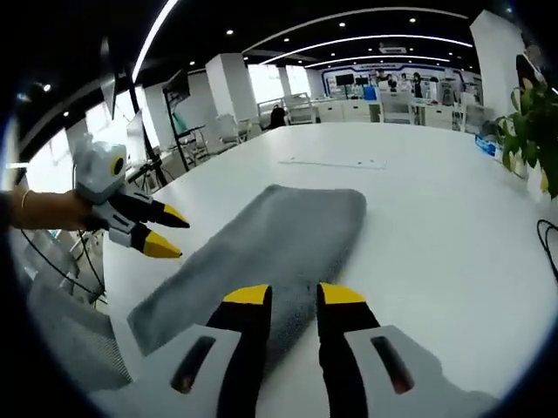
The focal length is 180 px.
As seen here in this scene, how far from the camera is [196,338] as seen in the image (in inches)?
1.90

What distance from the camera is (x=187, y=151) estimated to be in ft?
6.708

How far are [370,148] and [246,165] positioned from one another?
15.49 inches

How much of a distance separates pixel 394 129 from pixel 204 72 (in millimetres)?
5589

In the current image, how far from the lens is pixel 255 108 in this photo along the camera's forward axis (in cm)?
443.6

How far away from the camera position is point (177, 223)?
24.1 centimetres

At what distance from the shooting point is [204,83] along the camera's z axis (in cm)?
404.9

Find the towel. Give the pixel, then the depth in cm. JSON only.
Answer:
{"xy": [270, 253], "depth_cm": 22.2}

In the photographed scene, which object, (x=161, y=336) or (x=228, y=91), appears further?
(x=228, y=91)

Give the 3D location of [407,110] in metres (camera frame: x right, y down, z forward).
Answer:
(1.633, -1.286, 1.918)

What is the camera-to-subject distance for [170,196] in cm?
52.5

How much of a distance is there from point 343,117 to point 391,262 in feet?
8.945

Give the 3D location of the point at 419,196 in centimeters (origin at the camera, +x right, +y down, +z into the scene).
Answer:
(22.9, -1.3, 26.4)

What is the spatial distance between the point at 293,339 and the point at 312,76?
25.368 ft

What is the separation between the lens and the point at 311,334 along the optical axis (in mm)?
137

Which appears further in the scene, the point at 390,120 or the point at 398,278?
the point at 390,120

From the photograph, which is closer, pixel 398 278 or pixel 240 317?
pixel 240 317

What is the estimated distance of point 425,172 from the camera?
324 mm
